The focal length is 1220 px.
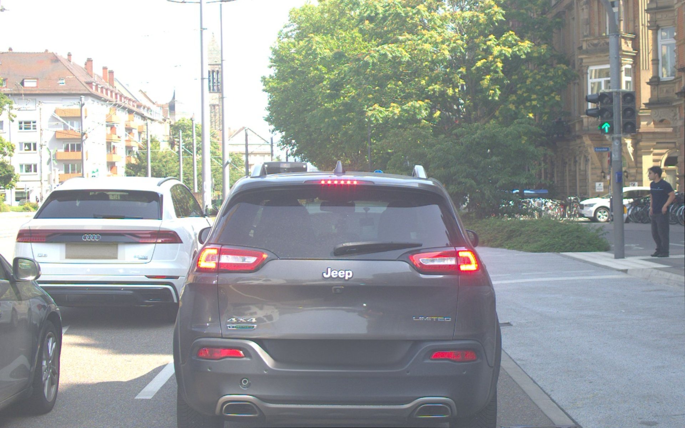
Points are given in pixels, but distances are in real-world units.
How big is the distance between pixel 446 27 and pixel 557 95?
21.8 ft

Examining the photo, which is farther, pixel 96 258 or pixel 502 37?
pixel 502 37

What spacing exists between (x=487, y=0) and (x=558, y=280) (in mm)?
50310

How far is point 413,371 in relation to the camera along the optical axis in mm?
6306

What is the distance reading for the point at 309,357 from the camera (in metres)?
6.41

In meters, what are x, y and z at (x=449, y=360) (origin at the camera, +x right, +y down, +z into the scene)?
(0.56, 0.77, 6.30)

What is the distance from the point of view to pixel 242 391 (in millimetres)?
6250

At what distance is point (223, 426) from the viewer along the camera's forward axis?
6856mm

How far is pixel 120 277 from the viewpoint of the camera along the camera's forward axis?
12.9 metres

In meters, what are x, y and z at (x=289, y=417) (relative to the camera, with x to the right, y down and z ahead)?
(-0.26, 1.07, 6.34)

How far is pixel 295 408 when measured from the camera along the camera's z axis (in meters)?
6.29

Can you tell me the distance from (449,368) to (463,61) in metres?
61.6

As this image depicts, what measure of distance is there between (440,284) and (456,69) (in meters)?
62.0

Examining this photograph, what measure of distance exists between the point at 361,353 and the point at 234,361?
2.16 feet

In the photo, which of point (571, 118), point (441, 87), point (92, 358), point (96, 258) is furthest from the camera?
point (571, 118)

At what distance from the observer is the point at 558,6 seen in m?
67.2

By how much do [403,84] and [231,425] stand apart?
202ft

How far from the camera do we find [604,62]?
6092 centimetres

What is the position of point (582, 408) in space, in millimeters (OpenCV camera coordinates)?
(1733, 1413, 8750)

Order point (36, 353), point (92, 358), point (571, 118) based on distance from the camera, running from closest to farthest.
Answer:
point (36, 353)
point (92, 358)
point (571, 118)

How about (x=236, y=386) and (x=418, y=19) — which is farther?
(x=418, y=19)

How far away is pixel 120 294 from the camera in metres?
12.9

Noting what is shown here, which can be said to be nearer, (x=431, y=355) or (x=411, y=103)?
(x=431, y=355)
